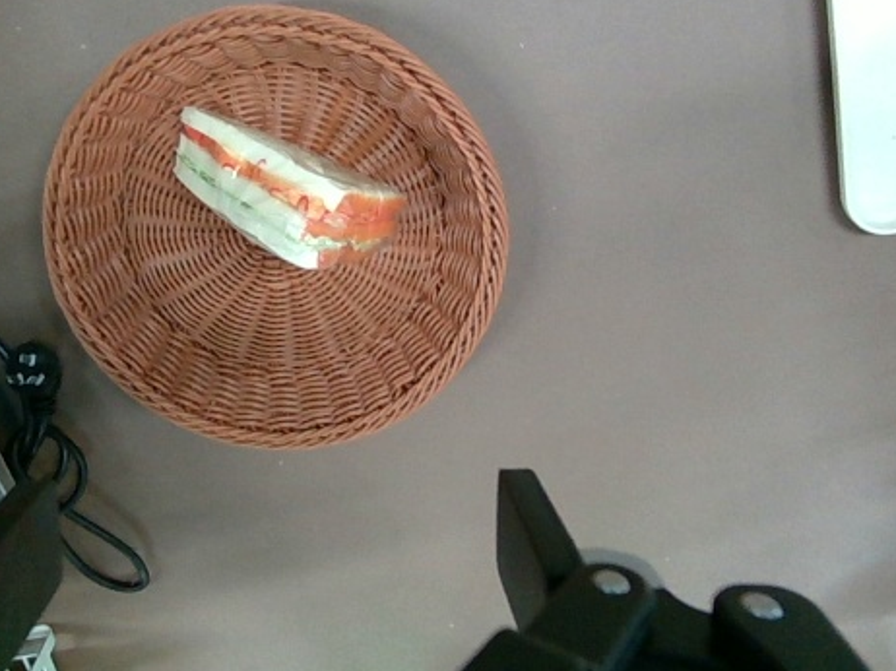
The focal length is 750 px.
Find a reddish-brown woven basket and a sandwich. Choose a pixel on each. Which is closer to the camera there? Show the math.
Reddish-brown woven basket: at (146, 338), depth ≈ 51.1 cm
Sandwich: at (286, 189), depth ≈ 45.8 cm
Comparison: 45.8 < 51.1
Closer: sandwich
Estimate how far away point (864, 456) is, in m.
0.58
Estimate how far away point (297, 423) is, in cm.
51.0
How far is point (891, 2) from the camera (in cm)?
48.6
